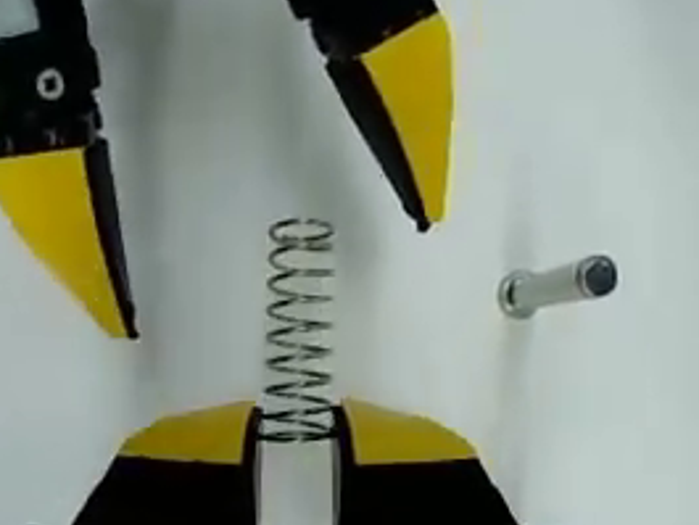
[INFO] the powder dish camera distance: can't see any powder dish
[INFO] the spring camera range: 7.3 inches
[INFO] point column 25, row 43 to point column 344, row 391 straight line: 5.6 inches
